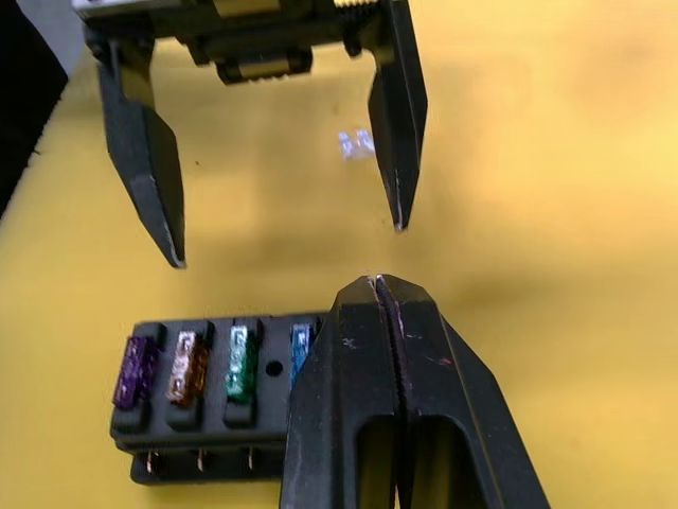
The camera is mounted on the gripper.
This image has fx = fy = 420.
Tell me which of point (225,356) and point (344,296) sits nearer to the lens.
=> Point (344,296)
Is the separation between point (130,130) and the camera under 60 mm?
=> No
Please tell me whether point (218,382) or point (413,356) is farther from the camera.
=> Point (218,382)
distance from point (344,296) to point (218,382)? Answer in millimeters. No need to be exact.
=> Approximately 54 mm
How far from the camera would you say point (208,18) is? Answer in millimeters. No need to be exact.
=> Approximately 131 mm
What's the distance from my viewpoint to point (320,15)? Answer in millimeters. No need to be exact.
=> Approximately 137 mm
